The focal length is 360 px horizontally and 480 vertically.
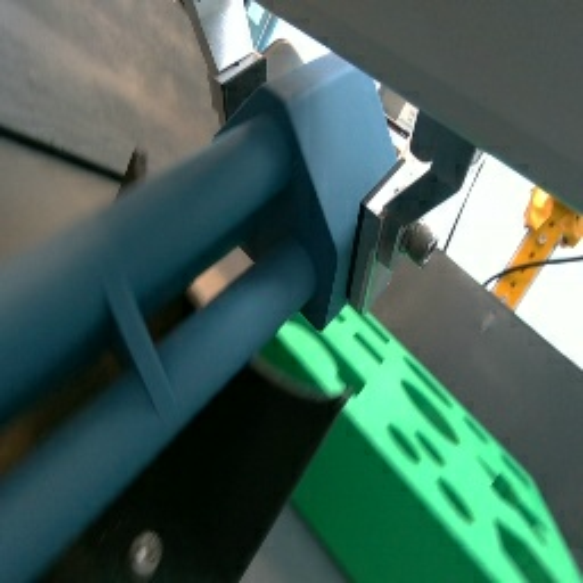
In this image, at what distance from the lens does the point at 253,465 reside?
0.121 meters

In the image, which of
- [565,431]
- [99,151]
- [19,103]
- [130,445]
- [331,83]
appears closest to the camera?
[130,445]

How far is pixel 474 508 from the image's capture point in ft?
0.620

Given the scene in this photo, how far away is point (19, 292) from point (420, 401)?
28.8cm

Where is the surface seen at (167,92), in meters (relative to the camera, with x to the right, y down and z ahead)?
(-0.139, -0.176, 0.417)

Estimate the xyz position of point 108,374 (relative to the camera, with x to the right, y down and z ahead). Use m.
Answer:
(-0.077, 0.027, 0.154)

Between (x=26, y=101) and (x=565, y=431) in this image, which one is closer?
(x=26, y=101)

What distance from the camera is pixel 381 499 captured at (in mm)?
167

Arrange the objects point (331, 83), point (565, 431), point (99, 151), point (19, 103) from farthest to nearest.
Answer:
1. point (565, 431)
2. point (99, 151)
3. point (19, 103)
4. point (331, 83)

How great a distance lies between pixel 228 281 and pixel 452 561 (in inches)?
9.97

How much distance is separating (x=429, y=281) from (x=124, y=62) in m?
0.435

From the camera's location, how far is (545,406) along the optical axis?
0.438m

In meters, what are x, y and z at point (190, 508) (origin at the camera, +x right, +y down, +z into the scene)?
(-0.035, 0.061, 0.132)

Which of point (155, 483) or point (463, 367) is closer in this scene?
point (155, 483)

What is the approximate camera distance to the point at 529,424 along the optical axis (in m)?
0.439

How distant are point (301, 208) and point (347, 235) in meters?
0.017

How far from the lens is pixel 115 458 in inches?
3.24

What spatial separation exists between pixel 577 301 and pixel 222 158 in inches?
99.10

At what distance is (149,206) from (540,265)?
56.2 cm

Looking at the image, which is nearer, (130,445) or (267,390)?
(130,445)

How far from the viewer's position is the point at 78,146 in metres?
0.307

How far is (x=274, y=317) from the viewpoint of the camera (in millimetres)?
117

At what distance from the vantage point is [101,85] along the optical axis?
1.104 feet
